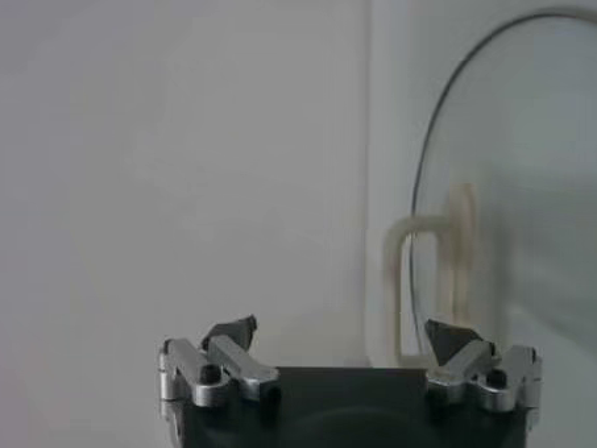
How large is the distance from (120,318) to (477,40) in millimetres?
522

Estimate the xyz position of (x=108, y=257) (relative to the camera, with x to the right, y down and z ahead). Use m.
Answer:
(-0.236, 0.042, 0.556)

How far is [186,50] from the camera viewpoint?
1.664 feet

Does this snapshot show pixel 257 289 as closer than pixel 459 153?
No

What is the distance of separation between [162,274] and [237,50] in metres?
0.292

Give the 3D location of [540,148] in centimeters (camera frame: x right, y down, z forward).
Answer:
(11.5, -3.6, 19.7)

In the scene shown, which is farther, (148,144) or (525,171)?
(148,144)

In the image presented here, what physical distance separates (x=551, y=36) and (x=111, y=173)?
48.6 centimetres

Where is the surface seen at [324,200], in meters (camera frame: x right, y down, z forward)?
(0.035, -0.030, 0.559)

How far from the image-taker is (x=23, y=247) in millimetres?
545

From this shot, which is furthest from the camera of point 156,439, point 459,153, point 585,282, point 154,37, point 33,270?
point 156,439

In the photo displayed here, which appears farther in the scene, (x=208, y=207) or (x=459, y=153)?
(x=208, y=207)

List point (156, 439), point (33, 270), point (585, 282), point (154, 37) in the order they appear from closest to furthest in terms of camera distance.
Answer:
point (585, 282) < point (154, 37) < point (33, 270) < point (156, 439)

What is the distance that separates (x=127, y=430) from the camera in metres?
0.615

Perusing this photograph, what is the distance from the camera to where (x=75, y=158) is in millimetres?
527

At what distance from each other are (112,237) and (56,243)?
2.64 inches

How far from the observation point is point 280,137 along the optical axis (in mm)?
537

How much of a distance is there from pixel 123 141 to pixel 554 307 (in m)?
0.486

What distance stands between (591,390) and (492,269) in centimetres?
8.4

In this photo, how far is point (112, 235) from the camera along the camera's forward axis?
1.806 ft

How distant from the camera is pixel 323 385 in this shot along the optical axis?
160 millimetres

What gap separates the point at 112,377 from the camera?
0.594m

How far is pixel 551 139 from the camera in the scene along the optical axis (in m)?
0.190
